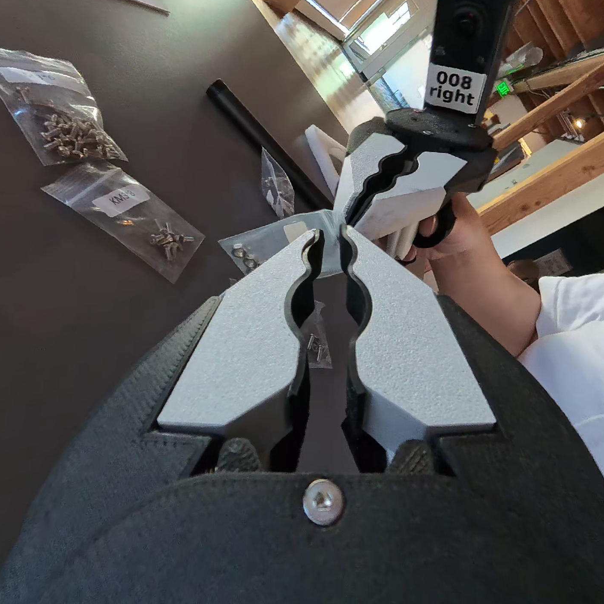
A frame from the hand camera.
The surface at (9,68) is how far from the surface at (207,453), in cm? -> 19.0 cm
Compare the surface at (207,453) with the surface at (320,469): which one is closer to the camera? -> the surface at (207,453)
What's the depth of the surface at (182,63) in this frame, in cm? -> 26.2 cm
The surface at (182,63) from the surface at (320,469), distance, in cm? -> 30.2 cm
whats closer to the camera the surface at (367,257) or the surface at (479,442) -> the surface at (479,442)
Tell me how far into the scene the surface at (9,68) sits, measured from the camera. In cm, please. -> 15.2 cm
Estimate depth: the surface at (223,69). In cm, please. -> 31.2 cm
